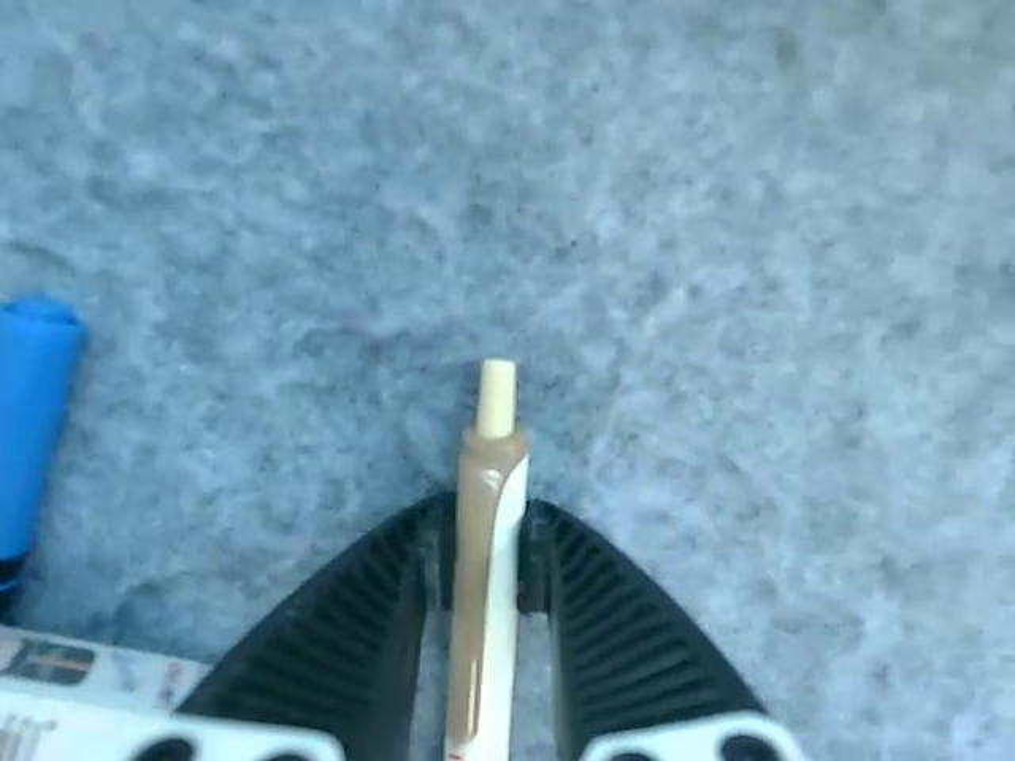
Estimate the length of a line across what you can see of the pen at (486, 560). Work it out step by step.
Actual span ≈ 1.0 cm
Opposite edges: (455, 558), (517, 562)
Apparent span = √((517 - 455)² + (562 - 558)²) = 62 px
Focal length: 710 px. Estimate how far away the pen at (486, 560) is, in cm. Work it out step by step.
Distance from the camera = focal length · actual span / apparent span = 710 · 1.0 / 62 = 11.5 cm
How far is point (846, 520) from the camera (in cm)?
13.2
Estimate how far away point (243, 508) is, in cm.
12.8
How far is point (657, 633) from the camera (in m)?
0.095
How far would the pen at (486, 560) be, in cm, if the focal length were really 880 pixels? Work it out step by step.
Distance from the camera = focal length · actual span / apparent span = 880 · 1.0 / 62 = 14.2 cm
